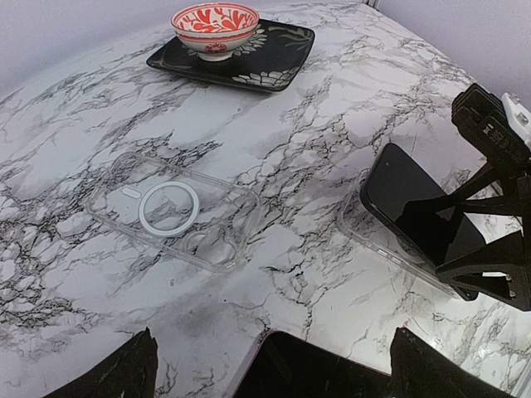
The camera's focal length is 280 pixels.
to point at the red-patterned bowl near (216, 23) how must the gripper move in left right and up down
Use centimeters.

8.2 centimeters left and 18.3 centimeters up

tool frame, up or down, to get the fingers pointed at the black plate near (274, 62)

Up

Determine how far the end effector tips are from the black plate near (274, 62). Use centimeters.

35.3 centimeters

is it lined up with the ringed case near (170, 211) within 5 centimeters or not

No

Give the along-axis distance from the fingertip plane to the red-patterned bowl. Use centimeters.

36.2 centimeters

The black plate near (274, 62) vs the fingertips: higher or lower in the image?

Higher

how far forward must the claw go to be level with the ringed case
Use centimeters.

14.6 centimeters

